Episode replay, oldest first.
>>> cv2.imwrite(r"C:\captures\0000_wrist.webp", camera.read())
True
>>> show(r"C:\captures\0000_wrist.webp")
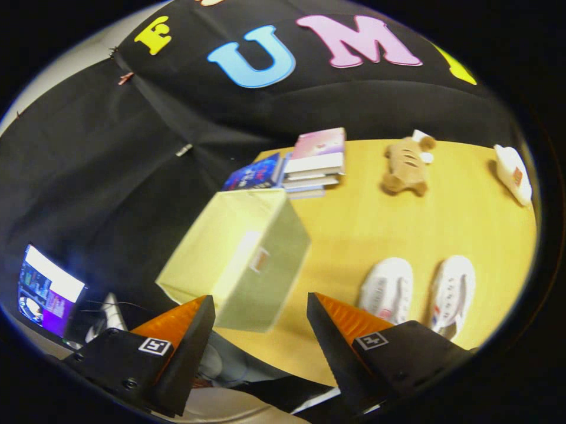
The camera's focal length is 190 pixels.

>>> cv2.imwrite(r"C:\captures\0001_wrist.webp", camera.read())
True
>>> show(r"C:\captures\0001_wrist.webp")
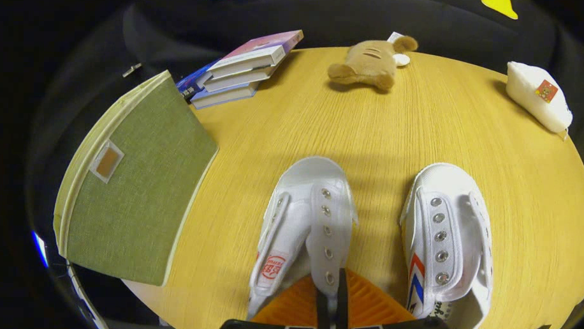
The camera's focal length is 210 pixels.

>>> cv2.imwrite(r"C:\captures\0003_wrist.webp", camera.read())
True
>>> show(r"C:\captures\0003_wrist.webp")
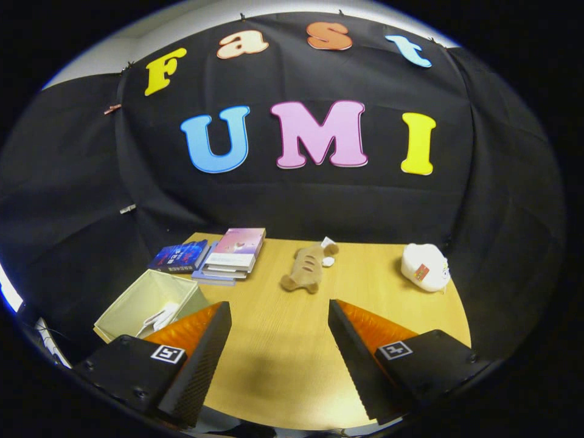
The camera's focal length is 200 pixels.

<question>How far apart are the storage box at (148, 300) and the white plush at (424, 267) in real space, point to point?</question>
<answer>0.80 meters</answer>
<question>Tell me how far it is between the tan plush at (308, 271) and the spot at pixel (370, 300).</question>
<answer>0.21 meters</answer>
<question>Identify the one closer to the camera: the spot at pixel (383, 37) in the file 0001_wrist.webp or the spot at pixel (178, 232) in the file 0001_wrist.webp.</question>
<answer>The spot at pixel (178, 232) in the file 0001_wrist.webp</answer>
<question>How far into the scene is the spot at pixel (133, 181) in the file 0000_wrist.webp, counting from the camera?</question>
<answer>0.74 meters</answer>
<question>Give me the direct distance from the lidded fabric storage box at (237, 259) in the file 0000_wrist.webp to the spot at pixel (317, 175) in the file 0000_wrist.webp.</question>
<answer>0.33 meters</answer>
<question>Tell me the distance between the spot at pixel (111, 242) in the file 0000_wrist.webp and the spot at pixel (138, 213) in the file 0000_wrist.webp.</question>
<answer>0.23 meters</answer>
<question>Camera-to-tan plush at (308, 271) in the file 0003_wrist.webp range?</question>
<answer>0.57 meters</answer>
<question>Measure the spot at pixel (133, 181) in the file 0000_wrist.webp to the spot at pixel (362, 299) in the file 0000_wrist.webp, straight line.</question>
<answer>1.04 meters</answer>
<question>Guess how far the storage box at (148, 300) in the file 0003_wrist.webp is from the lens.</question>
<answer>0.42 meters</answer>
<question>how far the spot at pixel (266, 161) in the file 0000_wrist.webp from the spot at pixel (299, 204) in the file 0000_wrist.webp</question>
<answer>0.26 meters</answer>
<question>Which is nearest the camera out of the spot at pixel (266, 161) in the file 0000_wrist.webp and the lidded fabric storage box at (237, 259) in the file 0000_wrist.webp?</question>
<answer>The lidded fabric storage box at (237, 259) in the file 0000_wrist.webp</answer>
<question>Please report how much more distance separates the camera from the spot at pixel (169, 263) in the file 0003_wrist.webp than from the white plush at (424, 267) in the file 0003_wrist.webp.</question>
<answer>0.18 meters</answer>
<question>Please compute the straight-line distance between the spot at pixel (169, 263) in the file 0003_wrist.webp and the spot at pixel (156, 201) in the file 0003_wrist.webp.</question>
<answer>0.55 meters</answer>
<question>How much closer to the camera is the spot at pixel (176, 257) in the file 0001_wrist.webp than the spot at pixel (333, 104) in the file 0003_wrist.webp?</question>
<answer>0.38 meters</answer>
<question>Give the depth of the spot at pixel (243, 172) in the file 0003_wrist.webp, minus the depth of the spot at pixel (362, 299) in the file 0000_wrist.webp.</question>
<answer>0.54 meters</answer>
